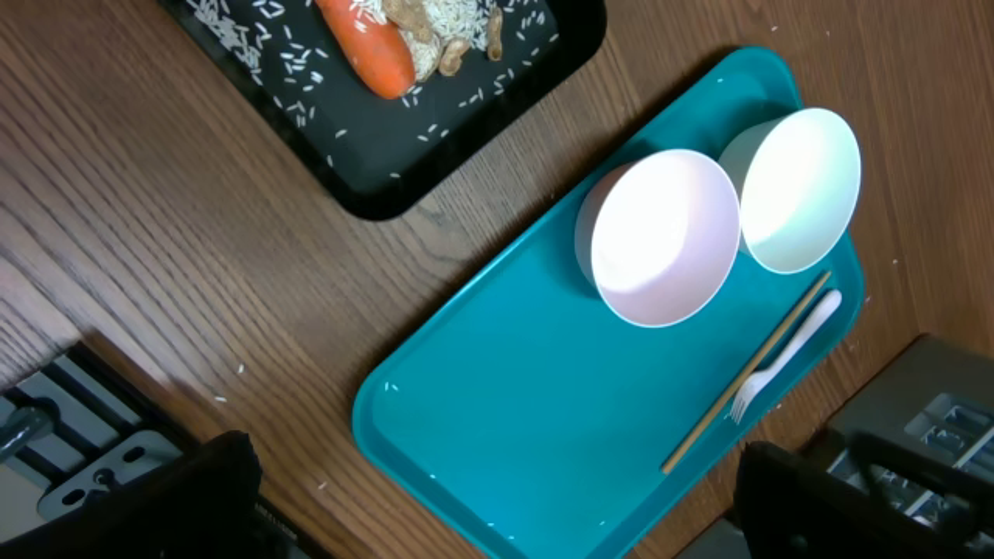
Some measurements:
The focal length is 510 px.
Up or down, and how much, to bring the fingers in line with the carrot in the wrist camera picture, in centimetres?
up 6.6
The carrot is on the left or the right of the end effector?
left
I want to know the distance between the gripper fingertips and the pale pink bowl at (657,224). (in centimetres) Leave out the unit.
30.7
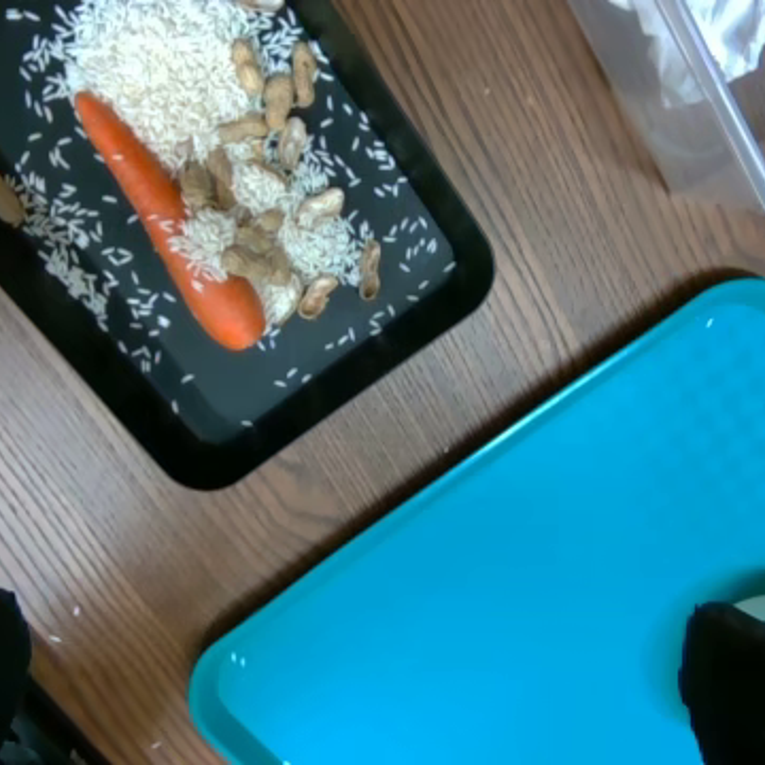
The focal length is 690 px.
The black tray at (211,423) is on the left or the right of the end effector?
left
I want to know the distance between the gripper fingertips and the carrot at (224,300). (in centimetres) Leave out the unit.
24.7
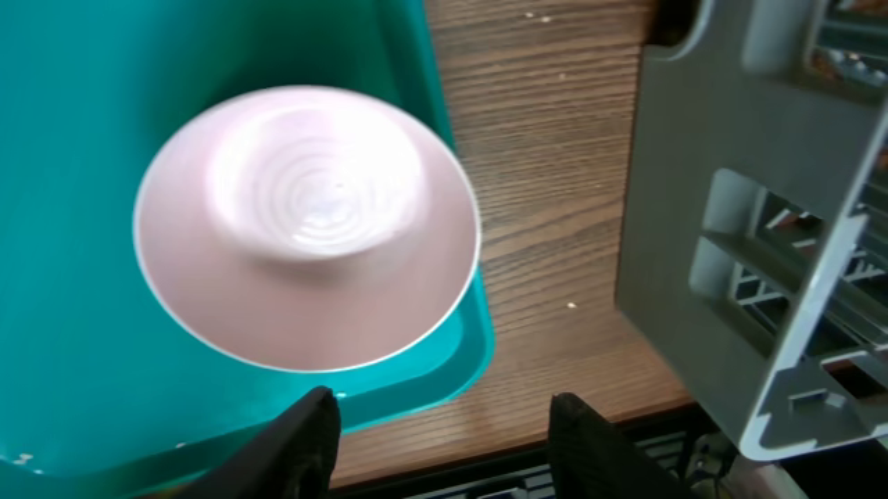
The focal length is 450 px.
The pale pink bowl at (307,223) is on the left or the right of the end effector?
left
